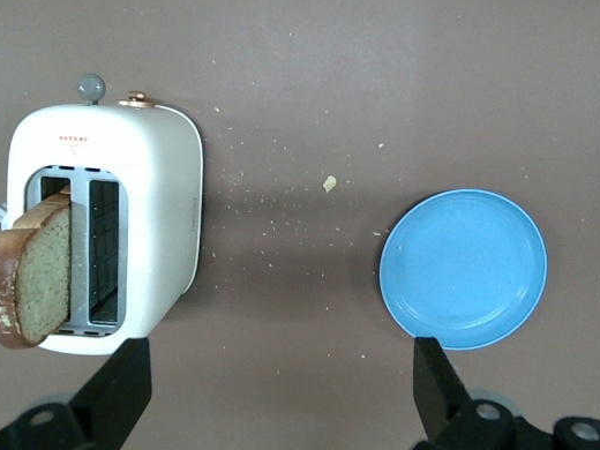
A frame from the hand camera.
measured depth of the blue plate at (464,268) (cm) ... 54
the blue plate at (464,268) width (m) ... 0.20
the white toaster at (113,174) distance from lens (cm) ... 37
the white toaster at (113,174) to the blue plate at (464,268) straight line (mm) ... 405
